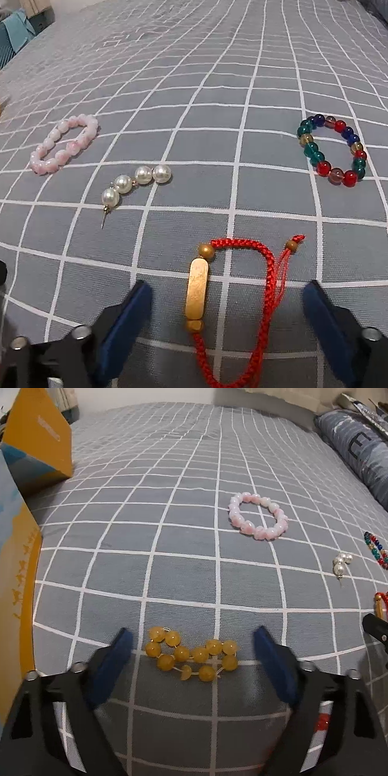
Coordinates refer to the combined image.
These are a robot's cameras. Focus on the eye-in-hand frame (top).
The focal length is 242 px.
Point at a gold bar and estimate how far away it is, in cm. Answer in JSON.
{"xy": [200, 293], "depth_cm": 10.8}
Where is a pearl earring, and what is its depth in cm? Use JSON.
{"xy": [133, 183], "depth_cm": 14.4}
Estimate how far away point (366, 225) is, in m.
0.13
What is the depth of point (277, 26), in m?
0.38
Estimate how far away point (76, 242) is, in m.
0.12
